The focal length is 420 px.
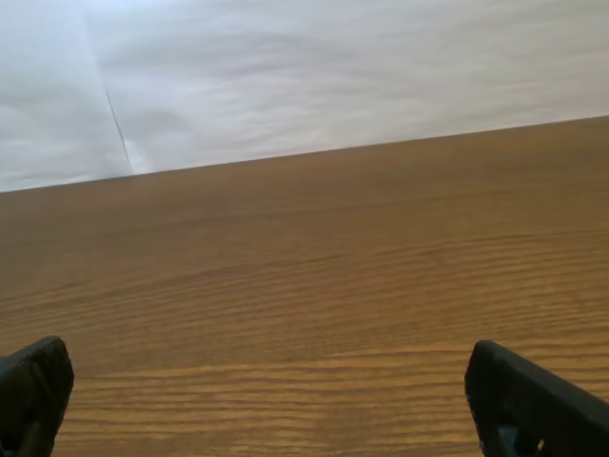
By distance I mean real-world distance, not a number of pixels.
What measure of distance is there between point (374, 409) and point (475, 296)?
5.45 inches

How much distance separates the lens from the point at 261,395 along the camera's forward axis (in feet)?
0.938

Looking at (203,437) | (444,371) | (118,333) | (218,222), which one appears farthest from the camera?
(218,222)

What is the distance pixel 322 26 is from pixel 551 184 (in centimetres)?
33.4

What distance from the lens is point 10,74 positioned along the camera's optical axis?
0.535m

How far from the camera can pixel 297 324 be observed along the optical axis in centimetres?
34.1

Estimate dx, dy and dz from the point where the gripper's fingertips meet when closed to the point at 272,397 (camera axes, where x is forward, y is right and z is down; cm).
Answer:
(18.6, -1.4, 8.6)

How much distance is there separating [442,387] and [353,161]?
0.370 m

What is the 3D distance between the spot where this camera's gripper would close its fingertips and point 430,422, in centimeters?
20.5

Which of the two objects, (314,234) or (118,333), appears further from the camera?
(314,234)

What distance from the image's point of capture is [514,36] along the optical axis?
0.571 meters

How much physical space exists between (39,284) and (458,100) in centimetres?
58.6

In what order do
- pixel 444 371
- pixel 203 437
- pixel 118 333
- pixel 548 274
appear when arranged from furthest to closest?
pixel 548 274, pixel 118 333, pixel 444 371, pixel 203 437

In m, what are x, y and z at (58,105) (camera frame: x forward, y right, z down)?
(0.563, -0.351, -0.176)

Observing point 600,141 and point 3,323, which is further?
point 600,141

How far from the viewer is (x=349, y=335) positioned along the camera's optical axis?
12.86 inches

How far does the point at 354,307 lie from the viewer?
1.155 feet

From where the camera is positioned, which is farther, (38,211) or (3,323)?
(38,211)

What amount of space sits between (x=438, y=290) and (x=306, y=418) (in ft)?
0.530

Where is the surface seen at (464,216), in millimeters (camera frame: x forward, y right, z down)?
(455, 168, -13)

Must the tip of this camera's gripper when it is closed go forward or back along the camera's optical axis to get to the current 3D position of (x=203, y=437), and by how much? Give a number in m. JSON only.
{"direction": "forward", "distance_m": 0.163}

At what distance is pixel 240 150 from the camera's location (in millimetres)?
623

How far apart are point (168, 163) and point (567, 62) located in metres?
0.579

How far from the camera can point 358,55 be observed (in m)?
0.564

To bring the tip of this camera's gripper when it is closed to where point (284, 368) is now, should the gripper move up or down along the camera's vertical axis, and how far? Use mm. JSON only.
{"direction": "down", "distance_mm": 72}

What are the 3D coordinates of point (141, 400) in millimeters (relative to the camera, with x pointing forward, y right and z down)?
(288, -118, 124)

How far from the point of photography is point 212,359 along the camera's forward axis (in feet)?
1.036
